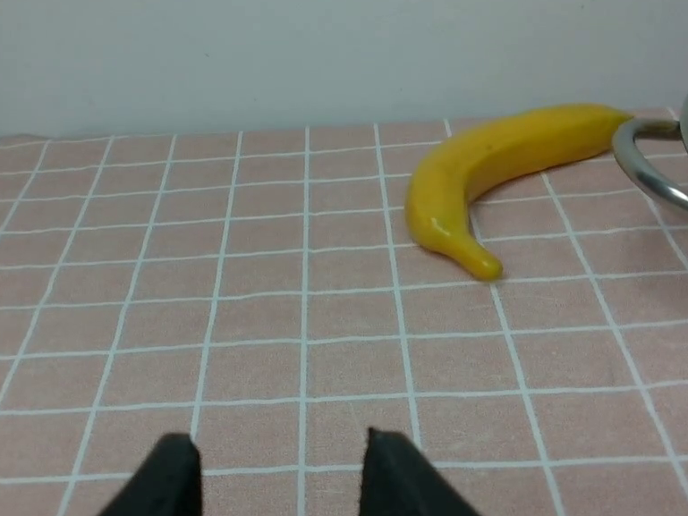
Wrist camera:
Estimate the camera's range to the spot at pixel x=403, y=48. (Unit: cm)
The depth is 50.6 cm.
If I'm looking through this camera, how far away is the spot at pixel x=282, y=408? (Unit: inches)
It's about 12.2 in away.
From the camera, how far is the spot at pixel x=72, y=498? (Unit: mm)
It's roughly 274 mm from the lens.
